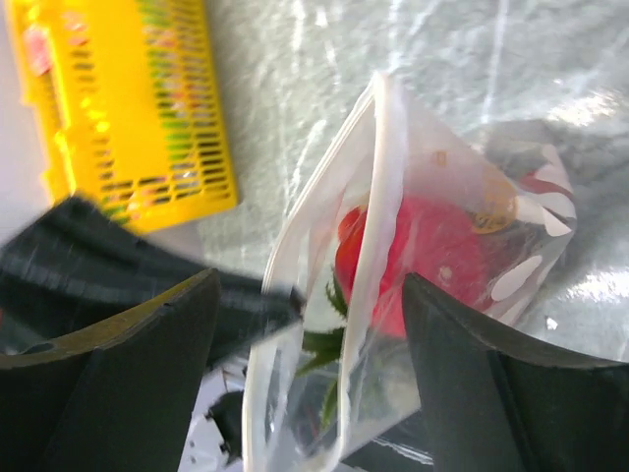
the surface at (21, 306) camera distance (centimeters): 15
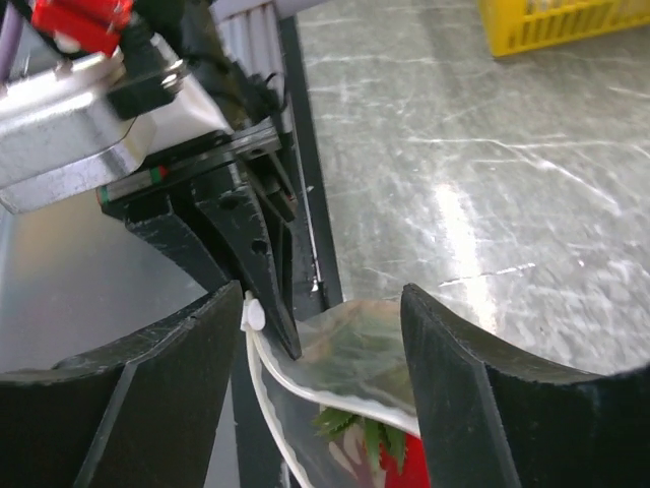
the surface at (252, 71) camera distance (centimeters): 63
